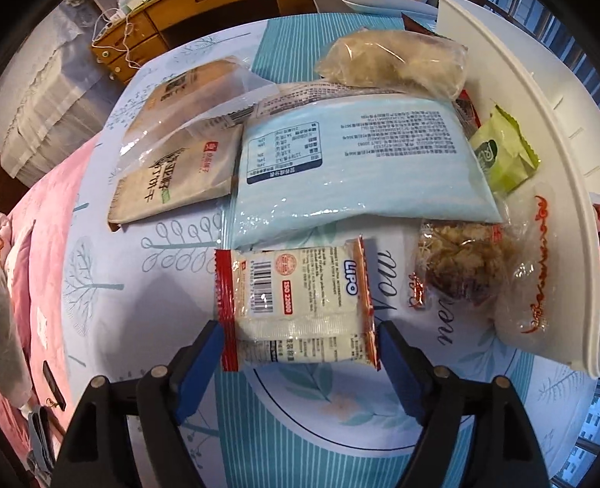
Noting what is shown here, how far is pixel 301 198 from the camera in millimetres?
114

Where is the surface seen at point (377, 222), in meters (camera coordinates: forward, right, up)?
(0.135, 0.046, 0.013)

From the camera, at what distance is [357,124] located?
0.111 m

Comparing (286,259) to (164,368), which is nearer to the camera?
(164,368)

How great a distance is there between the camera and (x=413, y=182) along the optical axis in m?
0.096

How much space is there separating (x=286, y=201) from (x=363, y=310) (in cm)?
6.6

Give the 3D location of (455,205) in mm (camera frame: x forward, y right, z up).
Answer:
(90, 71, 19)

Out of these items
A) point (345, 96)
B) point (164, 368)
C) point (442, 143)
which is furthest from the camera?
point (345, 96)

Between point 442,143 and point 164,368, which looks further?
point 442,143

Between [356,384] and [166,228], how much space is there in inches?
6.47

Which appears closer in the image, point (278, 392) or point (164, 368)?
point (164, 368)

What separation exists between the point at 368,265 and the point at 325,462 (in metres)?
0.132

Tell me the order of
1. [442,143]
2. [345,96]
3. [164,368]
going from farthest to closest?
[345,96], [442,143], [164,368]

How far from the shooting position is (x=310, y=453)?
0.105m

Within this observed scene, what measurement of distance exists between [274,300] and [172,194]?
0.305ft

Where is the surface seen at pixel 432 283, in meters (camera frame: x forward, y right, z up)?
(0.108, 0.069, -0.020)

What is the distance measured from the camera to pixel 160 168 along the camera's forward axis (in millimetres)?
146

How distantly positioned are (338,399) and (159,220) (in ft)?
0.571

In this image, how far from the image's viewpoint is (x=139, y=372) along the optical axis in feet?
0.430

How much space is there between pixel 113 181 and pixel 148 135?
0.125m

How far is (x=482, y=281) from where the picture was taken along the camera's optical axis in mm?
87

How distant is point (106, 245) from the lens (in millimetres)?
161

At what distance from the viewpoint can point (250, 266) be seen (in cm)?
12.6
